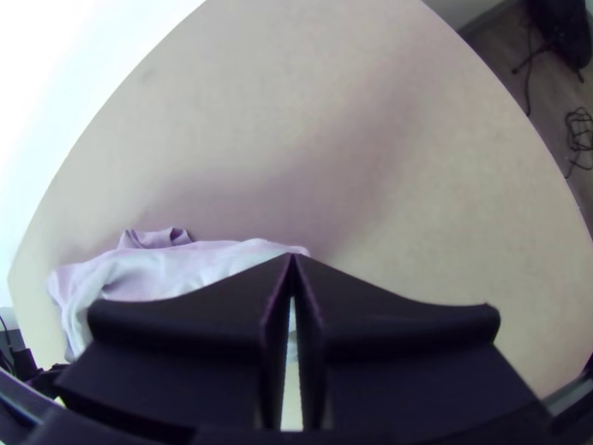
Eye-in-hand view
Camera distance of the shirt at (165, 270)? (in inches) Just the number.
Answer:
9.6
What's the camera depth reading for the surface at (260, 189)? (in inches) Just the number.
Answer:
10.6
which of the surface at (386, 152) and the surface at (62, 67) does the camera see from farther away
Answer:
surface at (62, 67)
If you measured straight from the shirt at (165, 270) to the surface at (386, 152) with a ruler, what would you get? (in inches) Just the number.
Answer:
8.5
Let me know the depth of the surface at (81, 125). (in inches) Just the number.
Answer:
15.2
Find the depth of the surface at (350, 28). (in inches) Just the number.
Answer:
9.3
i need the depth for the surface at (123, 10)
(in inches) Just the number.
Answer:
10.4
